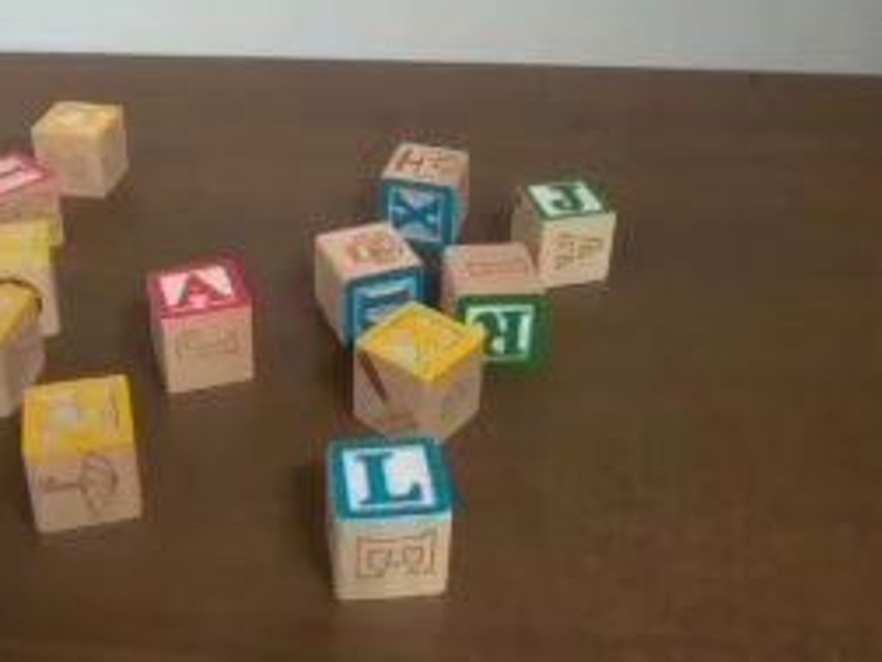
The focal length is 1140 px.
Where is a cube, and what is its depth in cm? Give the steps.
Pixel: (383, 474)
Endpoints: (388, 439), (388, 597)
Size in the image = 597 - 439 = 158 px
Physical size ≈ 4.2 cm
Depth = focal length * physical size / size in the image = 1140 * 4.2 / 158 = 30.3 cm
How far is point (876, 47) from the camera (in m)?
0.621
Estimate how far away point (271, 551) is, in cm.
32.0
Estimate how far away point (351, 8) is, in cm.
61.8
